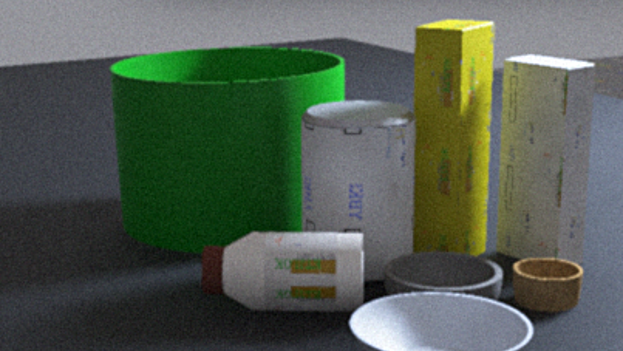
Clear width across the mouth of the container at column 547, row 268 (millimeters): 37 mm
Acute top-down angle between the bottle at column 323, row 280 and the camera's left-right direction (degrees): 3°
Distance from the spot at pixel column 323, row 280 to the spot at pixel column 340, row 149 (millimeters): 91 mm
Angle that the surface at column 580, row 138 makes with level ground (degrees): 90°
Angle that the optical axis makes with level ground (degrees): 14°
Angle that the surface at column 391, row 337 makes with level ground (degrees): 36°
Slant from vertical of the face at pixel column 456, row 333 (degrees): 54°
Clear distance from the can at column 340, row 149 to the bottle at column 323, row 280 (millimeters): 14 mm
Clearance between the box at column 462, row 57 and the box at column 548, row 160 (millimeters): 7 mm
